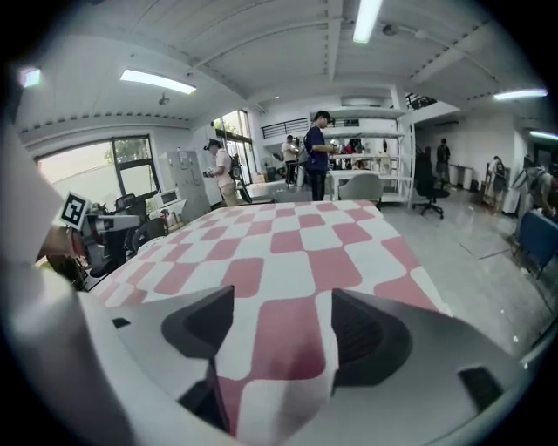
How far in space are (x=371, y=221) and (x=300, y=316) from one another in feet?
0.88

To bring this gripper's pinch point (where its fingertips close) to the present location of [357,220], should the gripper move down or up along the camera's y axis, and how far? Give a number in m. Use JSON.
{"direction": "up", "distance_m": 0.062}

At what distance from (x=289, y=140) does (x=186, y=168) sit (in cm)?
298.8

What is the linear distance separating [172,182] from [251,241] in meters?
3.29

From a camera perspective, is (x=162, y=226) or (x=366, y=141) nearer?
(x=162, y=226)

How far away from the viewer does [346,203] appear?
417mm

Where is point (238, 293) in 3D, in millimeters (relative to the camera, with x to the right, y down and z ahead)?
(-59, 93, 161)

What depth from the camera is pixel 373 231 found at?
0.791 feet

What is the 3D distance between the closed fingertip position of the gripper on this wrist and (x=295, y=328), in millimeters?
55

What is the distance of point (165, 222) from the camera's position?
4.288ft

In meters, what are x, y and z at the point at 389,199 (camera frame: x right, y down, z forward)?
(2.183, -0.502, 2.211)

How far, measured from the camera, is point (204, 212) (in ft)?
10.84

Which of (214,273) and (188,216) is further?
(188,216)

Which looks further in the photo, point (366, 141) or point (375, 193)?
point (366, 141)

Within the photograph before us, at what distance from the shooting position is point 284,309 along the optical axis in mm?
132

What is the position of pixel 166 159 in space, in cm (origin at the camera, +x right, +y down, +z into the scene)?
(-251.4, -141.0, 213.3)

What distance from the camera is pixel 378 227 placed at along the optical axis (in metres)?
0.25

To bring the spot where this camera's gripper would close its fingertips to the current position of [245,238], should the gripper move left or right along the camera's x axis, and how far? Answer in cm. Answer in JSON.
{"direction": "left", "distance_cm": 7.9}

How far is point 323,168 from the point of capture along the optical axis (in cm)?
164.7

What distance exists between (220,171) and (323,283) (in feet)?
7.26

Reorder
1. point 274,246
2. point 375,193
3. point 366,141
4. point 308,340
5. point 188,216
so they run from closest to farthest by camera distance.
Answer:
point 308,340 → point 274,246 → point 375,193 → point 188,216 → point 366,141

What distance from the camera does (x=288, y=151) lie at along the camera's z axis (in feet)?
12.22

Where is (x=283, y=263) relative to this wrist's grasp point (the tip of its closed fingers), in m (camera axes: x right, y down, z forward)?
(0.010, 0.010, 0.099)

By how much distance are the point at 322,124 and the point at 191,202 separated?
3.24m

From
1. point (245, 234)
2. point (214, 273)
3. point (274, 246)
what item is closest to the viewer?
point (214, 273)

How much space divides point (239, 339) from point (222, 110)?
410.3cm

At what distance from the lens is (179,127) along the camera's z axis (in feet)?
8.28
